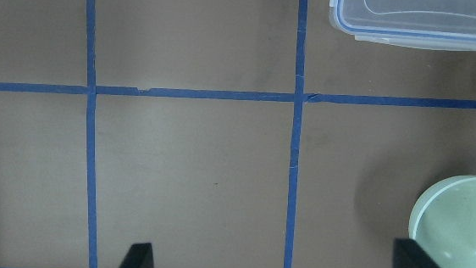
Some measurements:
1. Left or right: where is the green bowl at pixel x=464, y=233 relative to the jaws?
right
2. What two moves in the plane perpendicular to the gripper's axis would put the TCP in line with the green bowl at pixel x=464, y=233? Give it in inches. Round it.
right 10 inches; down 5 inches
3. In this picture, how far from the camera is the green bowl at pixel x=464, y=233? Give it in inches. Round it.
19 inches
